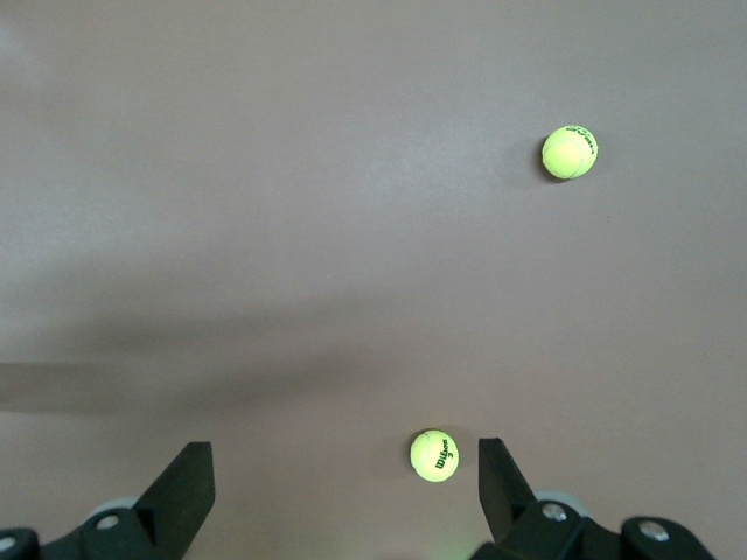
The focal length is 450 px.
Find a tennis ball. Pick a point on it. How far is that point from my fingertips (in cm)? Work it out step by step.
Where the fingertips would meet: at (346, 446), depth ≈ 16.4 cm
Tennis ball: at (569, 148), depth ≈ 56.9 cm
Forward = object depth - fingertip depth = 56.9 - 16.4 = 40.5 cm
Right of the fingertips ≈ 25.5 cm
Down from the fingertips ≈ -22.8 cm
Total distance = sqrt(forward^2 + right^2 + down^2) = sqrt(40.5^2 + 25.5^2 + (-22.8)^2) = 53.0 cm
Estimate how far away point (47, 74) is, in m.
0.602
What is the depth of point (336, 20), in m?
0.592
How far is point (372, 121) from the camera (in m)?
0.611
